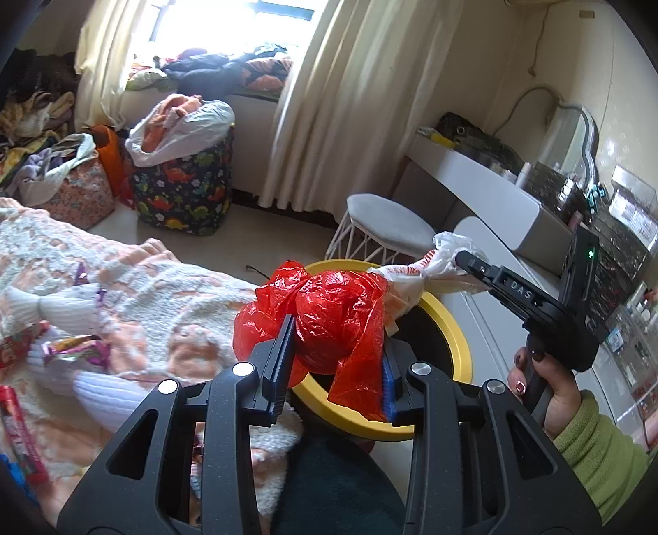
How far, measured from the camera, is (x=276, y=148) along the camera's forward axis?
1097mm

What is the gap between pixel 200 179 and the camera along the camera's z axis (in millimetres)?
927

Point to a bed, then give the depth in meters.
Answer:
[136, 288], 0.238 meters

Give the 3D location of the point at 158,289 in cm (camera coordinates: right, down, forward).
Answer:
(-20.1, 3.2, 25.1)

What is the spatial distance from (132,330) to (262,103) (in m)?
1.256

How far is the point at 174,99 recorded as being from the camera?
0.762m

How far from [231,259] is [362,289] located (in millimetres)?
1066

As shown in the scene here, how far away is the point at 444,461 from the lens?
1.59 inches

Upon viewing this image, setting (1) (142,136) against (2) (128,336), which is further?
(1) (142,136)

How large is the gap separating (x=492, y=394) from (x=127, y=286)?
1.124 ft

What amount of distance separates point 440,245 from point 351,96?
1.093m

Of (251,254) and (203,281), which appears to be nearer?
(203,281)

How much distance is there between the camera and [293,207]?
1343 millimetres

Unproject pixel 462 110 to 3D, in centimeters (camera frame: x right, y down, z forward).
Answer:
(75.9, -86.3, 110.5)

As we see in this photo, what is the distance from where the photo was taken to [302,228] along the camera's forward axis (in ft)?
4.762

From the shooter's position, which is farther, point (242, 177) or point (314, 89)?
point (242, 177)

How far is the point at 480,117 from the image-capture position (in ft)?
3.697

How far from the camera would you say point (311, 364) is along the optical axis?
0.107 meters

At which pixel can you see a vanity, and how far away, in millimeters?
(473, 177), 698 millimeters
